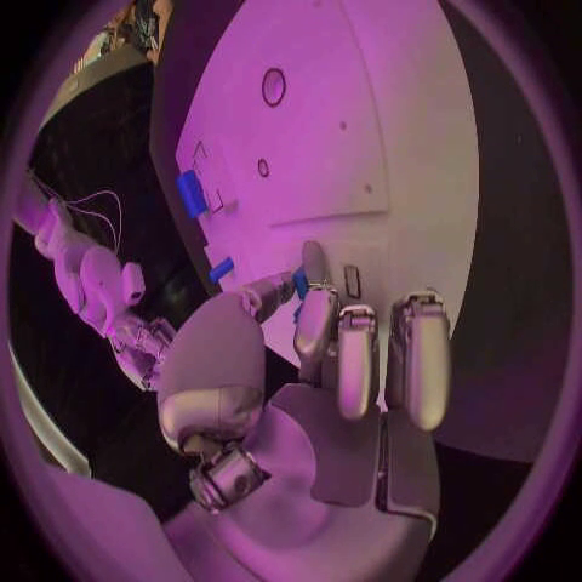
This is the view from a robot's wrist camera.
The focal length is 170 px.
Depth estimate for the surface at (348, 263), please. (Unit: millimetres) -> 122 mm.
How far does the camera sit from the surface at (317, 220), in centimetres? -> 12.2 cm.
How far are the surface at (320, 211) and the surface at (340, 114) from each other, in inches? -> 2.1 in.
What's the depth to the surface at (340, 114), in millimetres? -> 72 mm.
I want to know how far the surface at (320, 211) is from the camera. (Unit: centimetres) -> 11.2 cm.
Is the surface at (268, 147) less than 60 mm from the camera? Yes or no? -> No.
